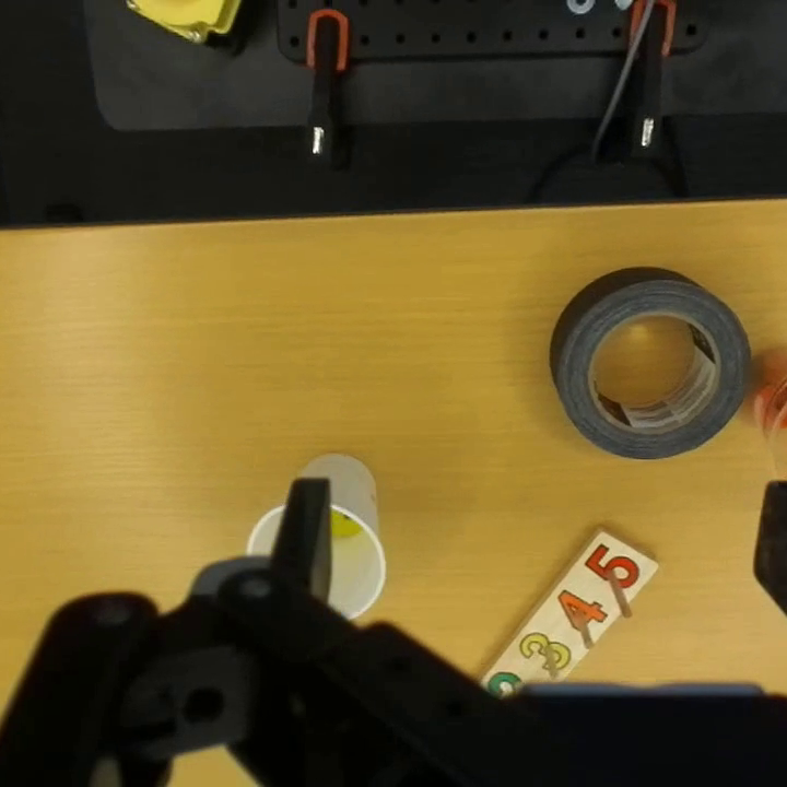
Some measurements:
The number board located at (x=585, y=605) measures 53 millimetres across.
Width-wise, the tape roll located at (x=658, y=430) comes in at 127 millimetres.
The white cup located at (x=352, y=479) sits 558 millimetres from the camera.
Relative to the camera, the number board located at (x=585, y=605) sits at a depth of 616 millimetres.
